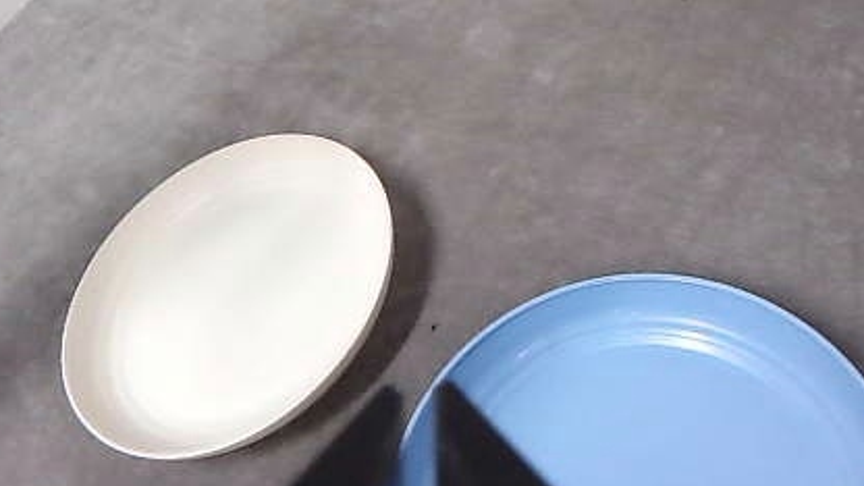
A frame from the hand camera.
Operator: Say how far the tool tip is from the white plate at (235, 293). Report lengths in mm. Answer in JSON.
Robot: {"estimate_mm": 413}
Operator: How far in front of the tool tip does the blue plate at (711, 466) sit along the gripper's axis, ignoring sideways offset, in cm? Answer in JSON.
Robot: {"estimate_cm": 20.3}
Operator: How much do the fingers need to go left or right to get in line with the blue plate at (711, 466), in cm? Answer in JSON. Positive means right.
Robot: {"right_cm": 11.7}
